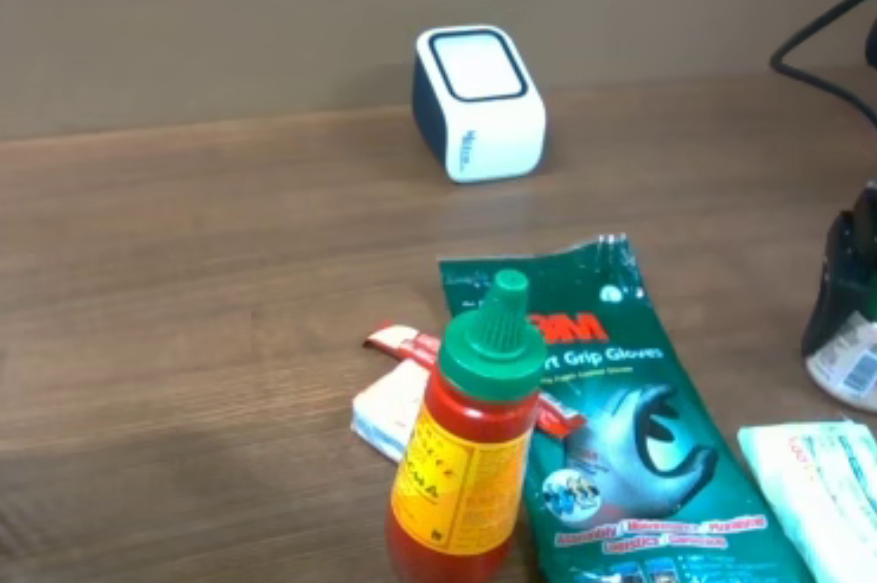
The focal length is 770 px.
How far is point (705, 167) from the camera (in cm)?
68.8
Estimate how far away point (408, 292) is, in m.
0.554
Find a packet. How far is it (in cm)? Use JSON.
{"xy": [866, 541], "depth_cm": 37.7}
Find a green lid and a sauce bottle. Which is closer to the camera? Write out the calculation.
Green lid: pixel (494, 354), depth ≈ 28.7 cm
Sauce bottle: pixel (456, 494), depth ≈ 32.6 cm
Compare the depths: 28.7 < 32.6
Answer: green lid
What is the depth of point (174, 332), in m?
0.521
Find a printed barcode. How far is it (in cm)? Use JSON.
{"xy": [866, 368], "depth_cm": 45.9}
